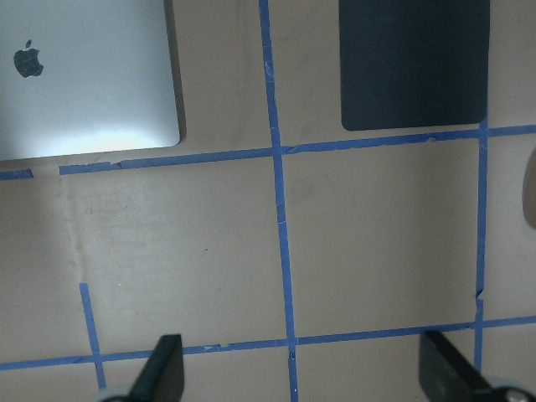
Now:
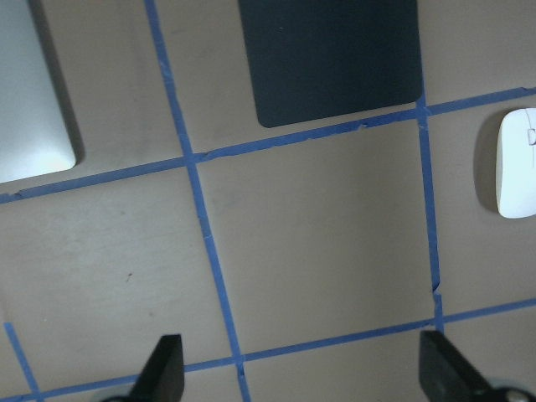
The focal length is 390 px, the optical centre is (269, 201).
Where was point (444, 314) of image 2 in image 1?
[484, 319]
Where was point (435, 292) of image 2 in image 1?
[478, 298]
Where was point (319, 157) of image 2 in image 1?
[390, 162]
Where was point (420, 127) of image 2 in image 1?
[481, 146]
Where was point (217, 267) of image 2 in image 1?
[285, 252]
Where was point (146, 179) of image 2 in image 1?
[235, 164]
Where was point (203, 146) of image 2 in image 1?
[291, 140]
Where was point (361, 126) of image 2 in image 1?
[430, 138]
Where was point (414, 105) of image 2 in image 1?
[478, 126]
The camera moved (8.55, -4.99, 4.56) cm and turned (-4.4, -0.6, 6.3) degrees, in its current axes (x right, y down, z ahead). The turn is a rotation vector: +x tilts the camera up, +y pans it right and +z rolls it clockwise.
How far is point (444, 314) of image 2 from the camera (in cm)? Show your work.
Same point in image 1: (484, 319)
Lens distortion: small
Corrected for the turn = (484, 319) rotated by (4.4, 0.6, -6.3) degrees = (495, 264)
Parallax in x = 495 - 444 = 51 px
Pixels from centre = 495 - 269 = 226 px
Depth = (focal length · move right - pixels from centre · move ahead) / parallax = (390 · 8.55 - 226 · 4.56) / 51 = (3334.5 - 1030.56) / 51 = 2303.94 / 51 = 45.2 cm
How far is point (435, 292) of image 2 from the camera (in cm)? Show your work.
Same point in image 1: (478, 298)
Lens distortion: small
Corrected for the turn = (478, 298) rotated by (4.4, 0.6, -6.3) degrees = (488, 244)
Parallax in x = 488 - 435 = 53 px
Pixels from centre = 488 - 269 = 219 px
Depth = (focal length · move right - pixels from centre · move ahead) / parallax = (390 · 8.55 - 219 · 4.56) / 53 = (3334.5 - 998.64) / 53 = 2335.86 / 53 = 44.1 cm
